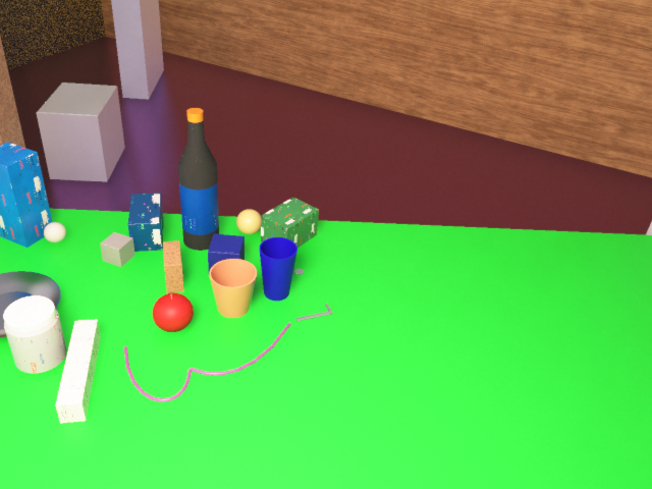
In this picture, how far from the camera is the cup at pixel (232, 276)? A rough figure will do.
Approximately 117 cm
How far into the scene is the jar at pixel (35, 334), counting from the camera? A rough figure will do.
Approximately 96 cm
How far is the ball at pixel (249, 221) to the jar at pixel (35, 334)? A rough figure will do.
Approximately 50 cm
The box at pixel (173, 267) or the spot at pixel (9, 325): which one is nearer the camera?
The spot at pixel (9, 325)
